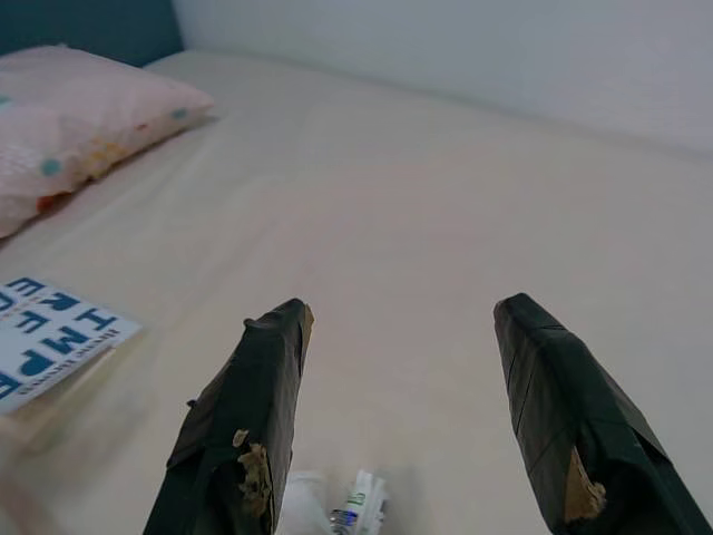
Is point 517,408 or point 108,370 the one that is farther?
point 108,370

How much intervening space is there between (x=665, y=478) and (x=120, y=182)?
780 millimetres

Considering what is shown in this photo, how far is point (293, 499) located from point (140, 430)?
0.164 metres

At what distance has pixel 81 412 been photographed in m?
0.414

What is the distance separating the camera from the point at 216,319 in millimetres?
487

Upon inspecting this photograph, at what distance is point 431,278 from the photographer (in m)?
0.517

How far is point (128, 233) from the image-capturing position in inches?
23.91

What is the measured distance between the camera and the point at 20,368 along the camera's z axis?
0.424 m

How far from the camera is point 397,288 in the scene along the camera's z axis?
0.508m

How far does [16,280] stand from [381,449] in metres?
0.490

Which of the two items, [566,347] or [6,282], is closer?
[566,347]

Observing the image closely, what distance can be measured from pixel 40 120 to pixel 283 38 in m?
0.527

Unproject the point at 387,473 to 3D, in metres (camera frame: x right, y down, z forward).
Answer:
(0.023, 0.167, 0.360)

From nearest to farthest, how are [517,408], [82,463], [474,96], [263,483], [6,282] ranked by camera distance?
[263,483]
[517,408]
[82,463]
[6,282]
[474,96]

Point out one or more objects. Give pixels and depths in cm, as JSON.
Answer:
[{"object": "wrapper", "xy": [347, 505], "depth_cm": 34.0}]

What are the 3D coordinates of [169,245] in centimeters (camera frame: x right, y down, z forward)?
(-24.2, -2.4, 58.1)

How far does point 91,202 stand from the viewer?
0.668 metres

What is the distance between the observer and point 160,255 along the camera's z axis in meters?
0.567
